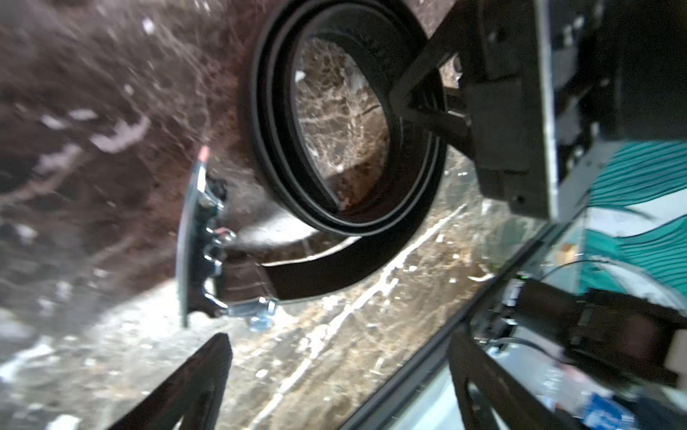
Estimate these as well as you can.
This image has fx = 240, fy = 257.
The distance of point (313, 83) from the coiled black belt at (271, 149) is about 2 inches.
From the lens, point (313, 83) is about 6 inches away.
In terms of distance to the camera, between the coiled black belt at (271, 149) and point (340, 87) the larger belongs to point (340, 87).
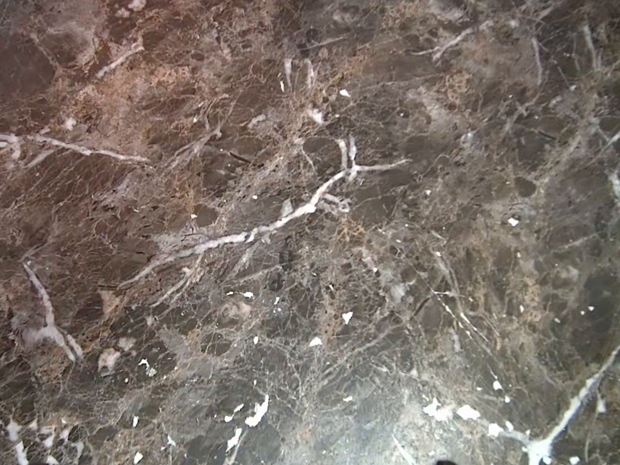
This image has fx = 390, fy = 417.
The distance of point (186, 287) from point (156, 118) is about 5 inches.
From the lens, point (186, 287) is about 10 inches away.
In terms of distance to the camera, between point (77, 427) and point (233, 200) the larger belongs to point (233, 200).
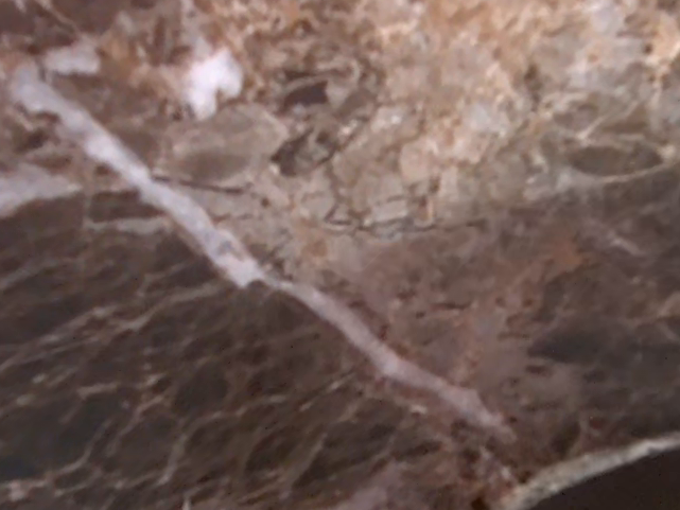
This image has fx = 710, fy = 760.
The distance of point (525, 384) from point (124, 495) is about 2 inches.
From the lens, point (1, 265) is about 4 inches away.
